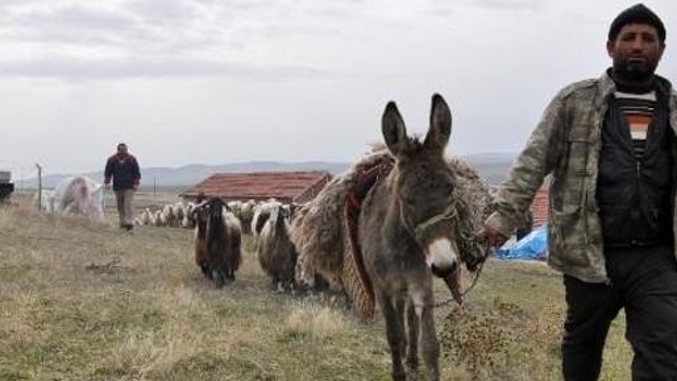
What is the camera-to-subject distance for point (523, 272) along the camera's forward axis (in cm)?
2072

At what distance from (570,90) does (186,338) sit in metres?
3.73

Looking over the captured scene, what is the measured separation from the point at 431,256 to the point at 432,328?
0.61m

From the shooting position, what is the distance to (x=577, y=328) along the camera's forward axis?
5.08m

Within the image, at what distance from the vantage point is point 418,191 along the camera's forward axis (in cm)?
512

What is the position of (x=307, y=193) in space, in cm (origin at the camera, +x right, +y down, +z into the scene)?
(-140, 12, 3862)

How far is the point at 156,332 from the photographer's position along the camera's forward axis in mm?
7396

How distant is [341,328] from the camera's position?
8339 millimetres

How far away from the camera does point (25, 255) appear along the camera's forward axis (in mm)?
12706

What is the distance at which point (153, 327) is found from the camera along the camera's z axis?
7.84m

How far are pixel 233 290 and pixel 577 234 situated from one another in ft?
25.9

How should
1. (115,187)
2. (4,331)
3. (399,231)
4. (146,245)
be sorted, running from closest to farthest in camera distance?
(399,231) < (4,331) < (146,245) < (115,187)

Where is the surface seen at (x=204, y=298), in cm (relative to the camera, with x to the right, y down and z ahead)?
(-162, 131, 1031)

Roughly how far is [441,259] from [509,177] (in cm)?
69

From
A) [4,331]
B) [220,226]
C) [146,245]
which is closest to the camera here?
[4,331]

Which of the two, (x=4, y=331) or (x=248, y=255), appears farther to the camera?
(x=248, y=255)

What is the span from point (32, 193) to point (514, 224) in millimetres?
36789

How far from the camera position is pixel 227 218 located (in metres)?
13.7

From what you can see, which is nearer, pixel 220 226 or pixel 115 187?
pixel 220 226

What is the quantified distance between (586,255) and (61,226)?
1636 centimetres

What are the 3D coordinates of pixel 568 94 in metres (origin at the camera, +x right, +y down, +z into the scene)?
(1.35, -0.56, 4.97)

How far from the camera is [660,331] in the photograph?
14.9 ft

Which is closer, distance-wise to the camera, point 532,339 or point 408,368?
point 408,368
